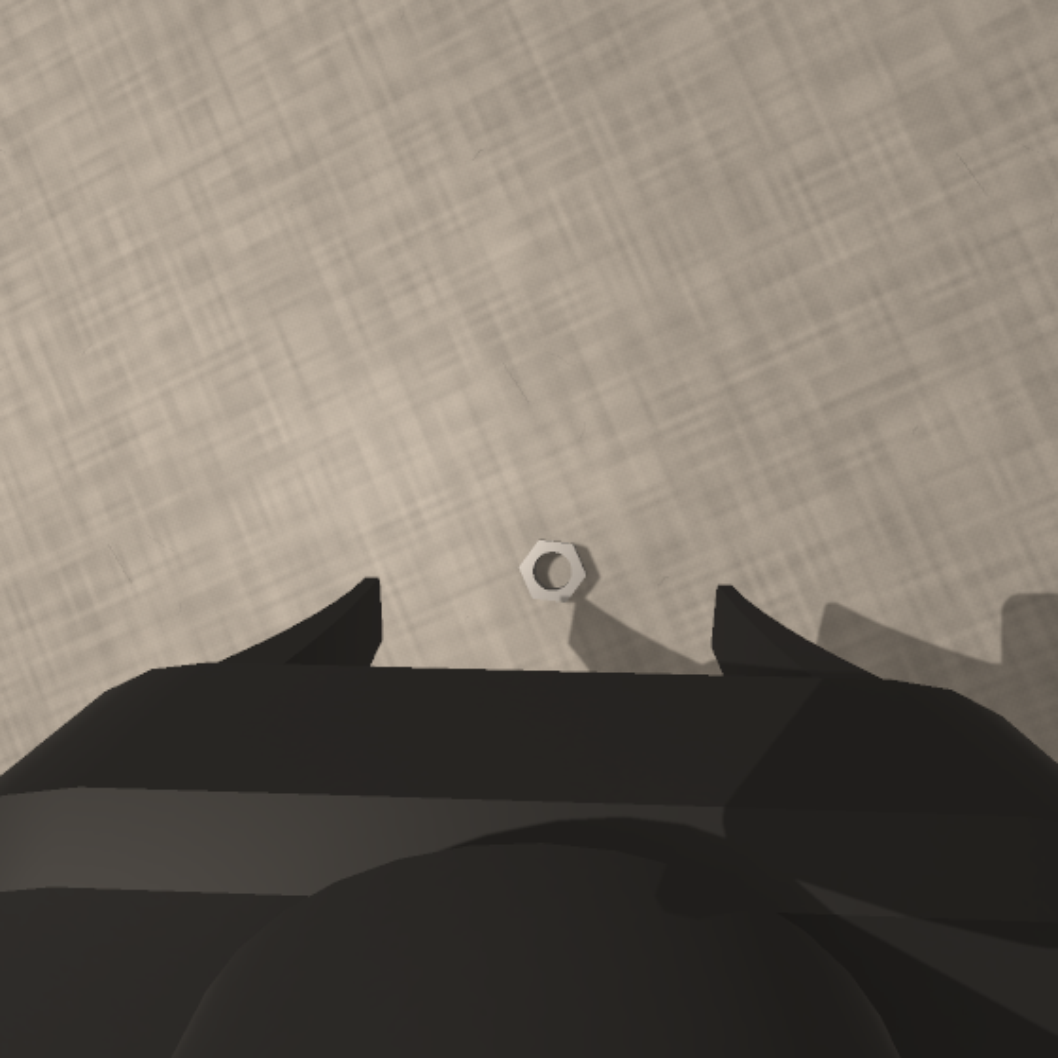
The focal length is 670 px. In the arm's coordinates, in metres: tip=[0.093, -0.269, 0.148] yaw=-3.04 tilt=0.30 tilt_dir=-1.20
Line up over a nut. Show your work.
Nut: at (531, 571)
Where the gripper would land: (567, 580)
Error right in the picture ~ -0.011 m
Error up in the picture ~ 0.004 m
Picture right, in the arm's axes = (cos(yaw), sin(yaw)) = (cos(-3.04), sin(-3.04)) = (-0.995, -0.101)
Picture up, in the arm's axes = (-sin(yaw), cos(yaw)) = (0.101, -0.995)
Move = error right * picture right + error up * picture up = -0.011 * (-0.995, -0.101) + 0.004 * (0.101, -0.995) = (0.011, -0.003) m
Goal = tip + move = (0.093, -0.269) + (0.011, -0.003) = (0.104, -0.272) m
Distance to move = sqrt(0.011**2 + (-0.003)**2) = 0.011 m
Lined up before moving (within 0.02 m)? 0.011 < 0.02, so yes
